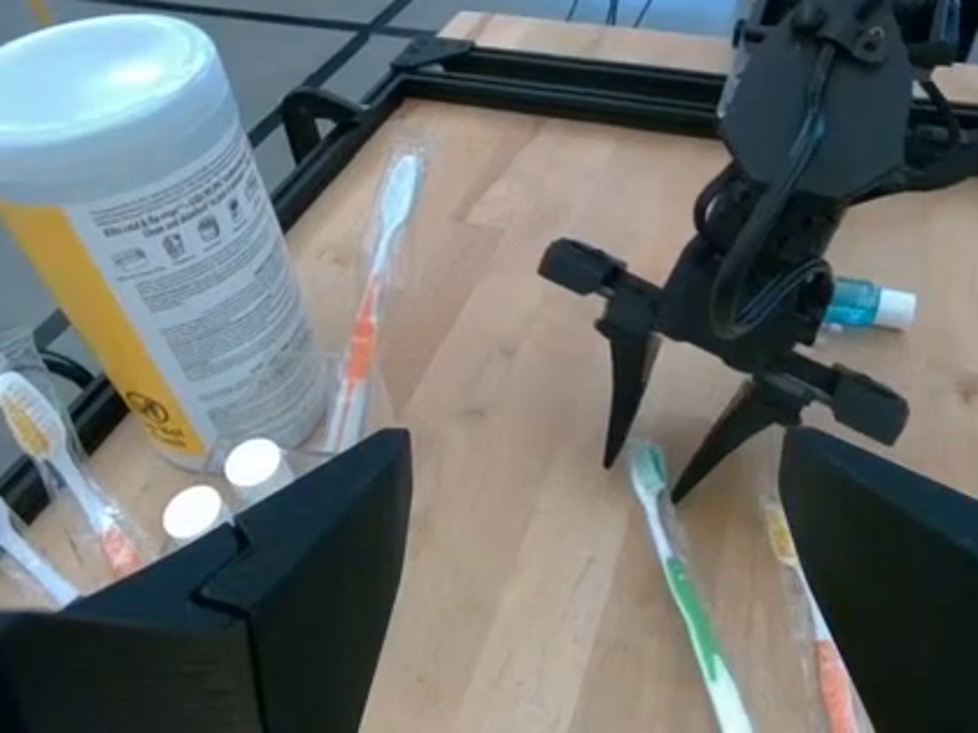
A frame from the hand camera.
The TCP must translate sideways to align with the white canister at 89,124, by 16.7 centimetres to the left.
Relative to the jaws, the side-to-side position of the white cap at 254,466 is 11.7 centimetres to the left.
The gripper, to aim squarely at the white cap at 254,466, must move in the image down.
